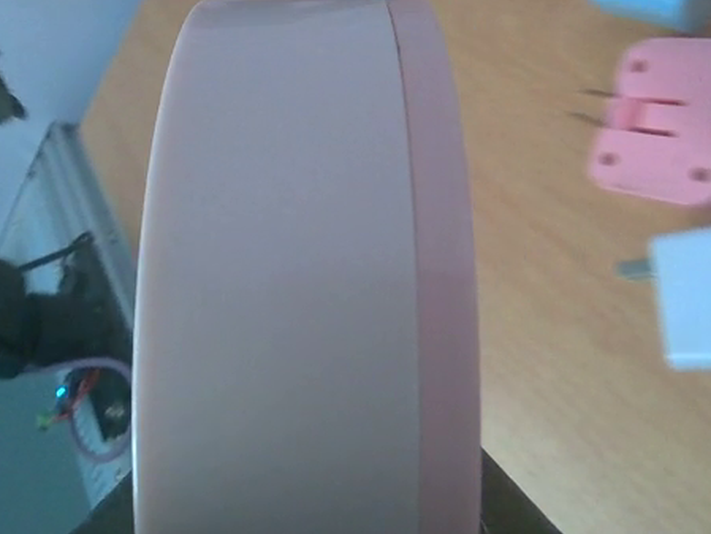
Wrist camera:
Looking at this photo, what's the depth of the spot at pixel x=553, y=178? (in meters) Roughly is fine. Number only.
0.29
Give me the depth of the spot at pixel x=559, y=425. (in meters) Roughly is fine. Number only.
0.28
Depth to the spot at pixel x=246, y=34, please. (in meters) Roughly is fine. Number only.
0.06
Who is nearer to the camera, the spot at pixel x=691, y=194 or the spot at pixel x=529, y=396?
spot at pixel x=691, y=194
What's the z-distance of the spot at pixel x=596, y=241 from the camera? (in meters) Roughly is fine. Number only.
0.28
